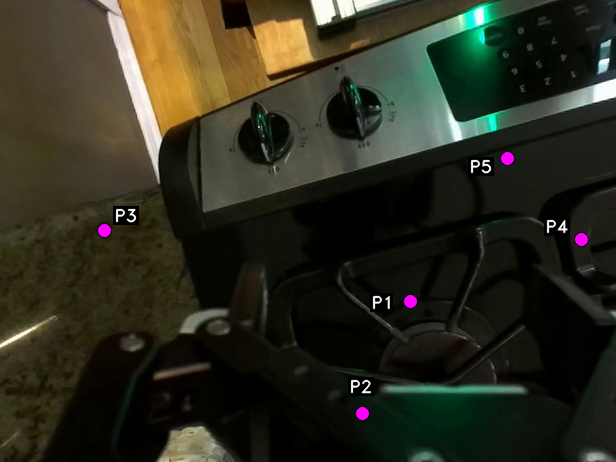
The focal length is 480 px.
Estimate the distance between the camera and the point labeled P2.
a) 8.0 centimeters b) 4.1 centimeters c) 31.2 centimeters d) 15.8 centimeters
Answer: a
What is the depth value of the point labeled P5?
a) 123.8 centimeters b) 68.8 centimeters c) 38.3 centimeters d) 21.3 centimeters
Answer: c
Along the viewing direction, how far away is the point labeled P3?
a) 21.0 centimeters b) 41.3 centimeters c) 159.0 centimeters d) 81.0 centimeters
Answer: b
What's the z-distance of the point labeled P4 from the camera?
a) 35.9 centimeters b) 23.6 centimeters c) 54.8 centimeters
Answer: a
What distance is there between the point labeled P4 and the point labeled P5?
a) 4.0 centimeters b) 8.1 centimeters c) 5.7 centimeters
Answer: b
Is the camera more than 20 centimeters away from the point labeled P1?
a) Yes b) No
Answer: a
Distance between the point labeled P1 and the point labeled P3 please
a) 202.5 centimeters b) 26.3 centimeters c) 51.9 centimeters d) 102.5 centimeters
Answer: b
